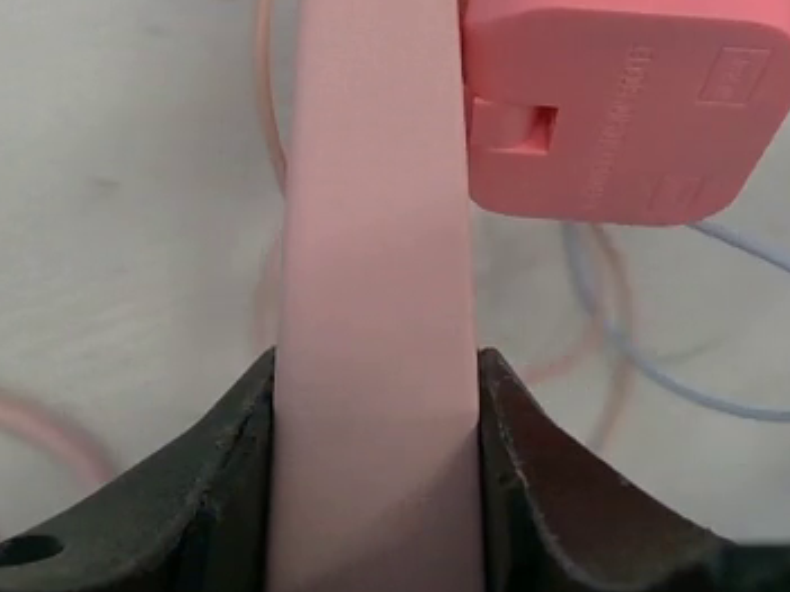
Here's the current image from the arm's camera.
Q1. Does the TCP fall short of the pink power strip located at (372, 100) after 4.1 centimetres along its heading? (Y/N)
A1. N

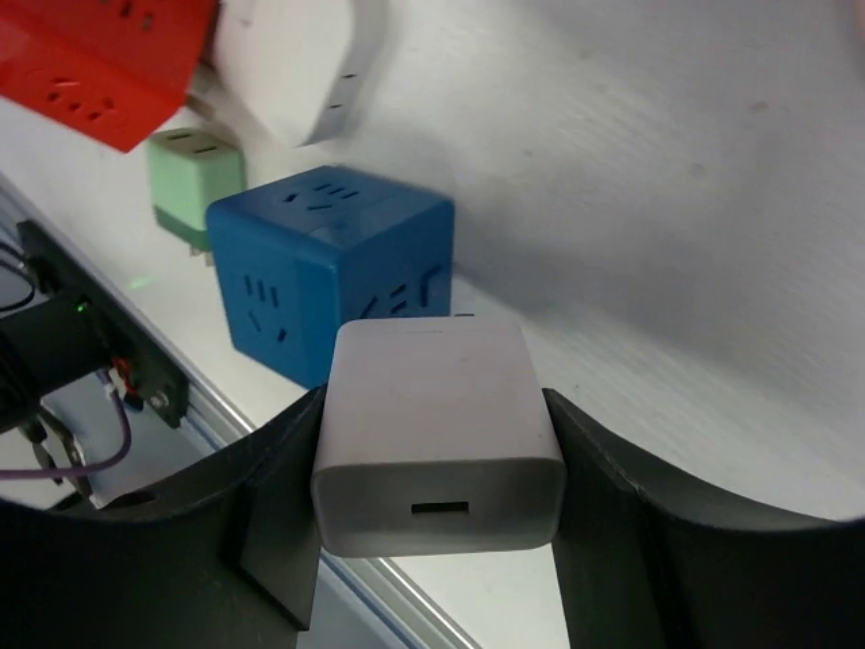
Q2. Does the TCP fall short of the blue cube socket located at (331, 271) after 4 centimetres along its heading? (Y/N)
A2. N

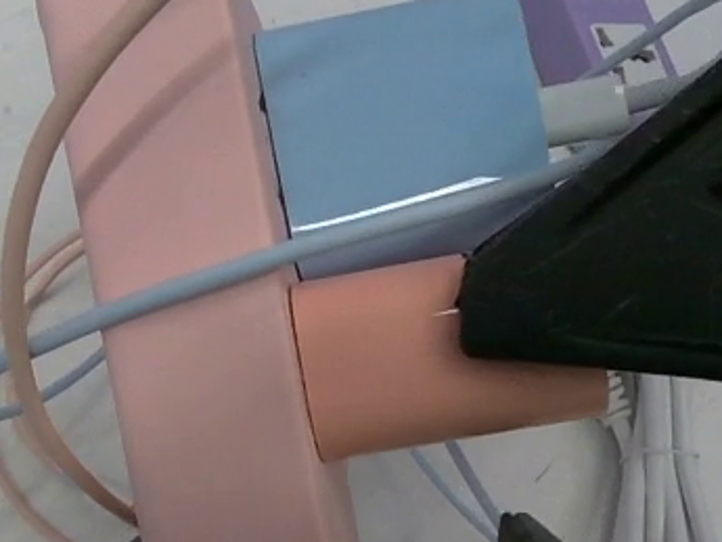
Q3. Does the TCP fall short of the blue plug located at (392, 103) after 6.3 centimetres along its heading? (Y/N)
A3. N

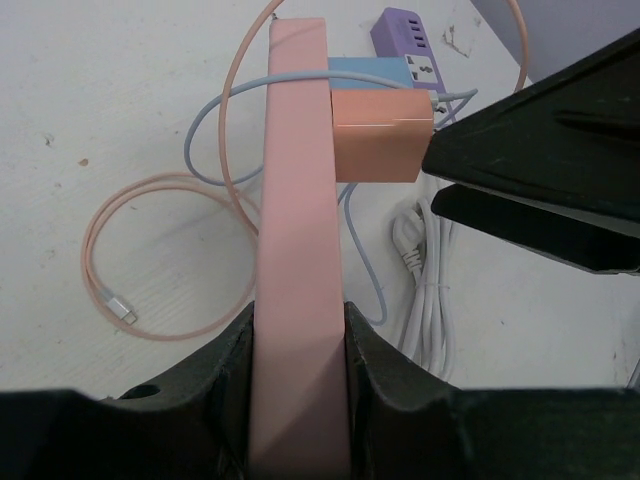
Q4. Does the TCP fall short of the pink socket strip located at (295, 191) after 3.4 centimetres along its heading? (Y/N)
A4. N

